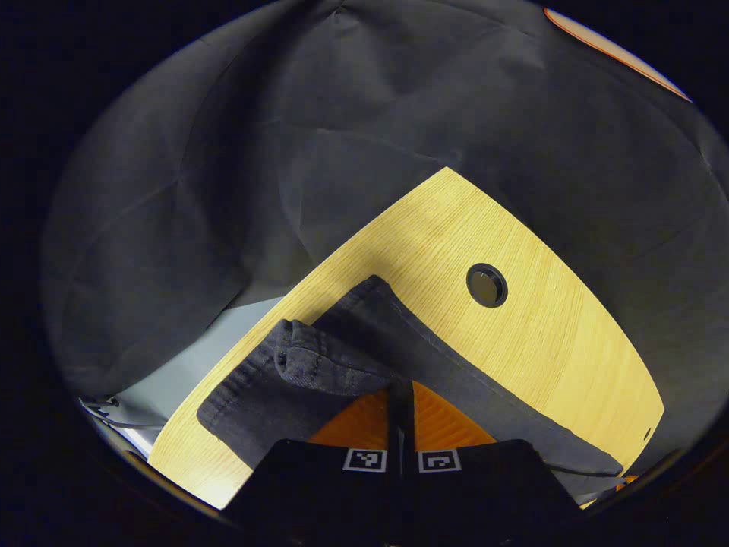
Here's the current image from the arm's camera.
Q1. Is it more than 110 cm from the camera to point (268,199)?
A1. No

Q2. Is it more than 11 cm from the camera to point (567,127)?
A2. Yes

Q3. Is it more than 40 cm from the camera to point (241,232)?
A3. Yes

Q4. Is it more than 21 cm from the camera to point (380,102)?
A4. Yes

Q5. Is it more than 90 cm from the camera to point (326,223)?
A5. No

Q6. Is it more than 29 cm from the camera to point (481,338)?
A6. No

